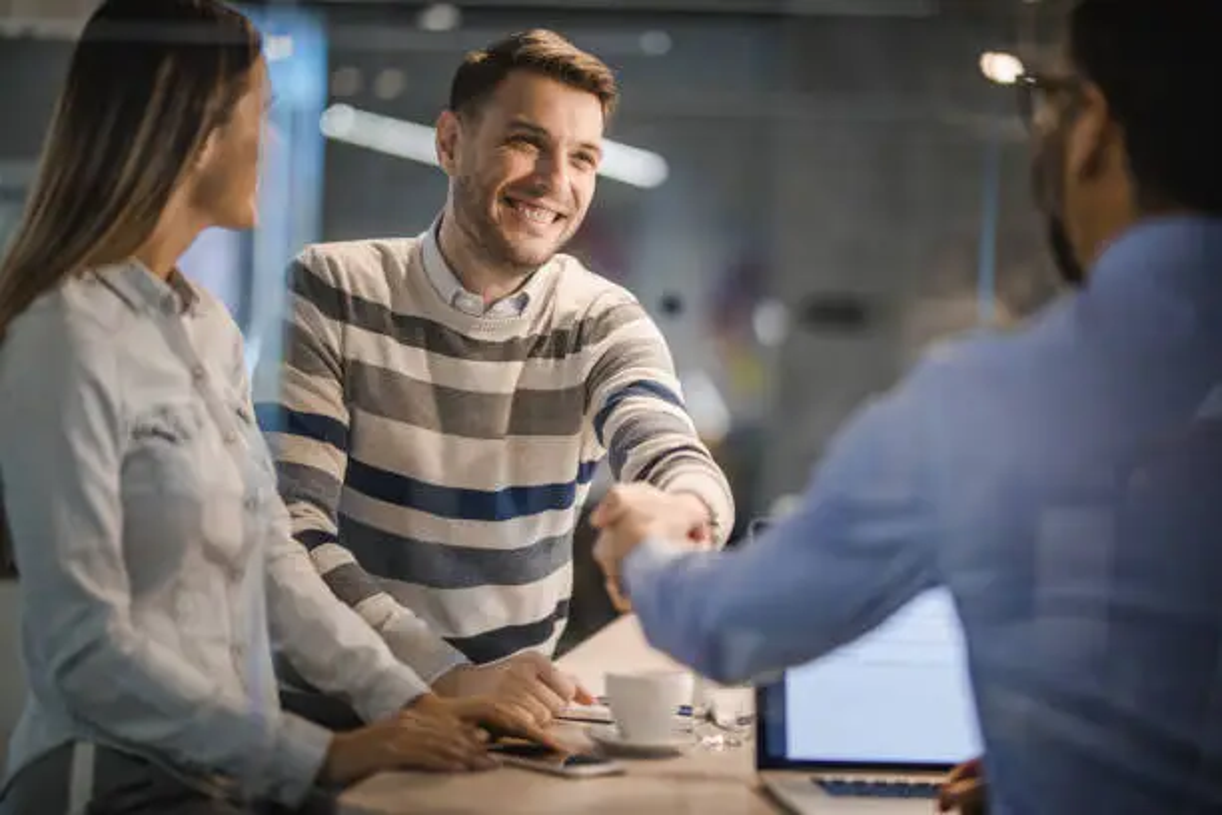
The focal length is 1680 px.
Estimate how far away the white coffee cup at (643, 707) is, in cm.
186.2
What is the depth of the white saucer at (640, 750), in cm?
186.6
